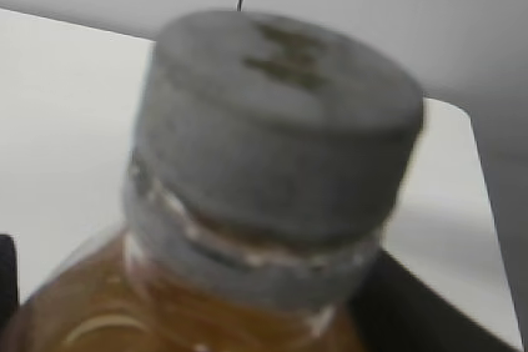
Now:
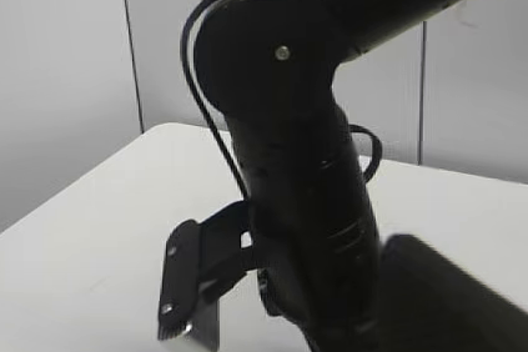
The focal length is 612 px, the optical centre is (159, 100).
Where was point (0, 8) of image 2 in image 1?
out of view
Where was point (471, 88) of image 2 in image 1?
out of view
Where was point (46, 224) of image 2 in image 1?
out of view
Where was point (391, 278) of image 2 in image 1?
on the gripper
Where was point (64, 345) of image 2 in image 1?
out of view
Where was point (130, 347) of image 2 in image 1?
out of view
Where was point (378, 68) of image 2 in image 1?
out of view
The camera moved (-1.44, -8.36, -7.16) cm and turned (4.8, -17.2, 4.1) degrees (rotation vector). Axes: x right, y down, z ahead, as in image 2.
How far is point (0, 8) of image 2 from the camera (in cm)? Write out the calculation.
Match in image 1: out of view, so can't triangulate
Depth ≈ 71.0 cm
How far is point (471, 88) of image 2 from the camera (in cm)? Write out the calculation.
Match in image 1: out of view, so can't triangulate
Depth ≈ 65.1 cm
